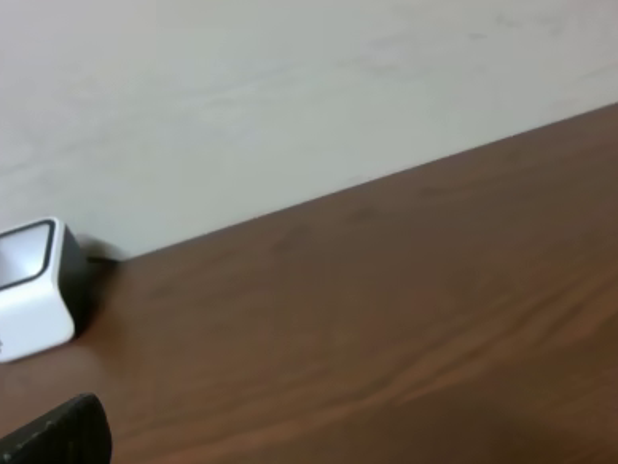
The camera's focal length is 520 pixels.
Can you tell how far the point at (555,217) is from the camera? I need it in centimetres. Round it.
44 cm
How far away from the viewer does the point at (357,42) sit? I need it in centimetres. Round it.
55 cm
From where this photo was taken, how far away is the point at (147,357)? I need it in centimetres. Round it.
44 cm
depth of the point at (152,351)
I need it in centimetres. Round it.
44 cm
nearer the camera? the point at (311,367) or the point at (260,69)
The point at (311,367)
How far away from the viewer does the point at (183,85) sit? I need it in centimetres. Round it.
55 cm
